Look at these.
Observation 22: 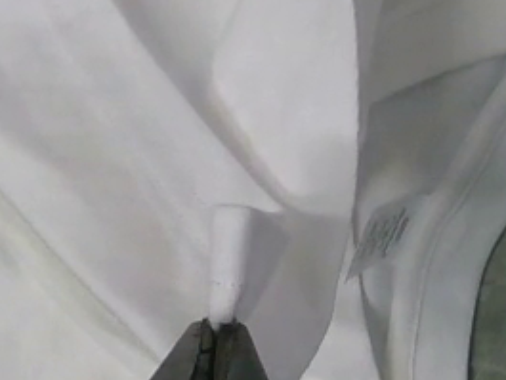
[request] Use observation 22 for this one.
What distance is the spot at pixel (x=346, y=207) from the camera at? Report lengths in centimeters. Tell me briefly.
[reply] 18.2 cm or so.
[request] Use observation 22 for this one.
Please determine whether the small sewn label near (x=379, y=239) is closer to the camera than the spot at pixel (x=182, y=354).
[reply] no
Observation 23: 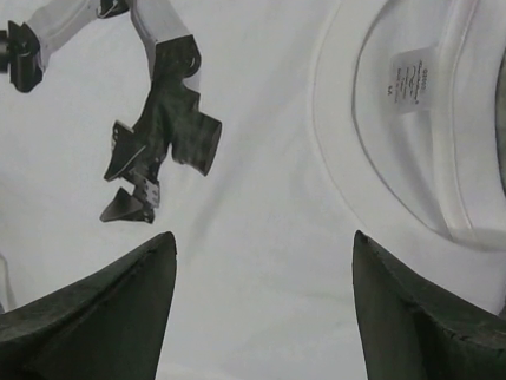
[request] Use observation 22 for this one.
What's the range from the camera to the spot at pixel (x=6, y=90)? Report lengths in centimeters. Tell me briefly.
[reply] The camera is 23.1 cm from the spot at pixel (x=6, y=90).
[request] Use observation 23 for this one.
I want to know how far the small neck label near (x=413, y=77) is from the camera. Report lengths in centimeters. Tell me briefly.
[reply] The depth is 21.8 cm.
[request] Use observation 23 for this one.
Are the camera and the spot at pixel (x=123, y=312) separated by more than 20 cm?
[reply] no
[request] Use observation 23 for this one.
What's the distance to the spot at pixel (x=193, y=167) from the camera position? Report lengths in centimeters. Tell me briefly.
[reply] 30.8 cm or so.
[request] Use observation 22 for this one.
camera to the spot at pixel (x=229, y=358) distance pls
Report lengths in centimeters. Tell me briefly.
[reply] Its depth is about 11.9 cm.
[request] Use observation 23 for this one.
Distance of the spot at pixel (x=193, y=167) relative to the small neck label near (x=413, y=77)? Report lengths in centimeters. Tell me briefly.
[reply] Approximately 15.2 cm.
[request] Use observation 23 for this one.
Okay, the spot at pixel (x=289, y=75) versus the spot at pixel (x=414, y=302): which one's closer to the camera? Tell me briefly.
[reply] That's the spot at pixel (x=414, y=302).
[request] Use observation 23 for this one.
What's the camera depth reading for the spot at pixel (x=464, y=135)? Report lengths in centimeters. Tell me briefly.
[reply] Its depth is about 20.7 cm.
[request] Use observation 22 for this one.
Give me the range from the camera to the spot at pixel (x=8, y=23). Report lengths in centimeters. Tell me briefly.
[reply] It's about 23.2 cm away.
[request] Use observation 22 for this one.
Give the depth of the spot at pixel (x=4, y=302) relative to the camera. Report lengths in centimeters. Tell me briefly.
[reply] The spot at pixel (x=4, y=302) sits about 29.6 cm away.
